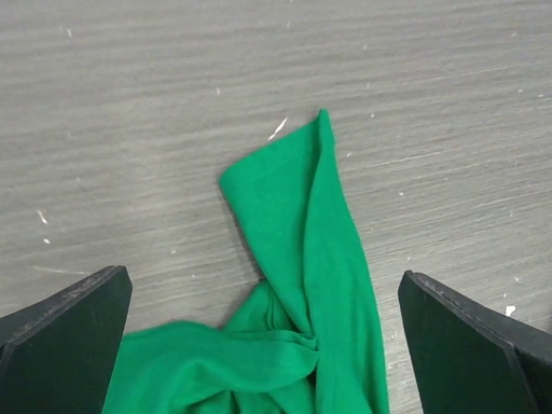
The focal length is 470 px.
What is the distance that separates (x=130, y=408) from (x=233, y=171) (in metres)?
0.174

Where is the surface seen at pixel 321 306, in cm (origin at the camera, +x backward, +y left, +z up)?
(-31.9, -3.1, -6.9)

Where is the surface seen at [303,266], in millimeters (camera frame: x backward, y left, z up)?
(-330, -19, -43)

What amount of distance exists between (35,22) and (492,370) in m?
0.388

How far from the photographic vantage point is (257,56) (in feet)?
1.265

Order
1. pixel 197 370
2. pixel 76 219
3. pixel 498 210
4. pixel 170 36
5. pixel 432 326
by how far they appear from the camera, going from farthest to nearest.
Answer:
pixel 498 210 > pixel 170 36 > pixel 76 219 > pixel 197 370 > pixel 432 326

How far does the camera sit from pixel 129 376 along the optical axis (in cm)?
28.5

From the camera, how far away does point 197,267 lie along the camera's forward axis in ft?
1.103

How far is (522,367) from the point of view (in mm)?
78

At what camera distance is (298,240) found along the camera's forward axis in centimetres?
34.1

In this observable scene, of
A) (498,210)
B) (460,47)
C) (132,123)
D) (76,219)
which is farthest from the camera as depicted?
(460,47)

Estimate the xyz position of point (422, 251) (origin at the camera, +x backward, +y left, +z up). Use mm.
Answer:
(-375, -117, -36)

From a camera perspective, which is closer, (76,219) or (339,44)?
(76,219)

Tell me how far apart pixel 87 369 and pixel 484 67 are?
42.9 cm

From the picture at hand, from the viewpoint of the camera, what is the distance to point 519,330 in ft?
0.306

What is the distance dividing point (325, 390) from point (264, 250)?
10.2cm

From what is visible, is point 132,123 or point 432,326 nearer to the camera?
point 432,326

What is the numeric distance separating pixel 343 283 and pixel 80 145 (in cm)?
21.7

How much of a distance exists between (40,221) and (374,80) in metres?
0.287

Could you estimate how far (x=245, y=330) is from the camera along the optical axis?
31.6 cm

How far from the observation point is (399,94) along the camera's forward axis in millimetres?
405

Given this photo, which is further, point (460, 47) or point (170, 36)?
point (460, 47)

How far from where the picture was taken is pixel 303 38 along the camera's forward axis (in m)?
0.399
